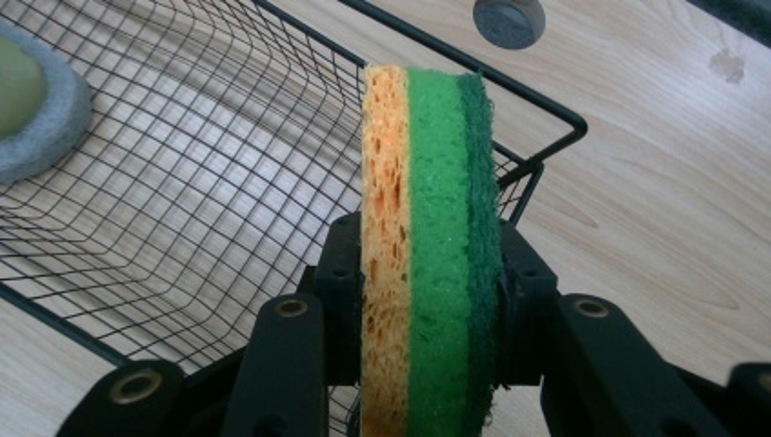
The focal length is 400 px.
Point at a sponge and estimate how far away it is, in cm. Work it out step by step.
Position in the image: (430, 223)
Edge pixels: (362, 252), (499, 252)
Size in the image = 499 - 362 = 137 px
Physical size ≈ 2.6 cm
Depth = focal length × physical size / size in the image = 400 × 2.6 / 137 = 7.6 cm
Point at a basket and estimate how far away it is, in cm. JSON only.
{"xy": [162, 232], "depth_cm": 21.7}
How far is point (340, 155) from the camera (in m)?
0.234
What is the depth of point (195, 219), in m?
0.220
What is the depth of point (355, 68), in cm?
24.4
